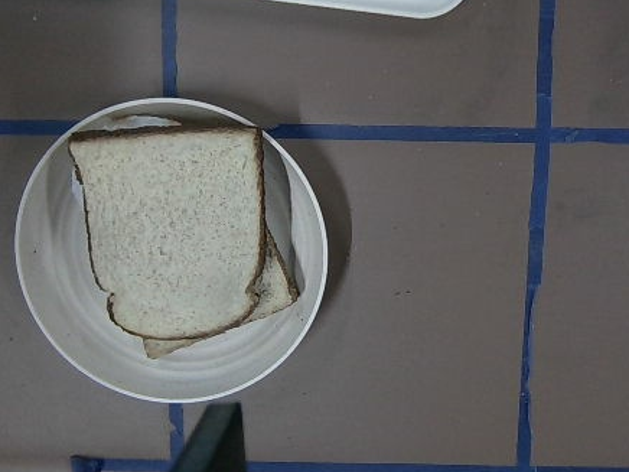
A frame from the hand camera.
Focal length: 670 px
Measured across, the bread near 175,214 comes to 10 centimetres.
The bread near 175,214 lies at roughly 41 centimetres from the camera.
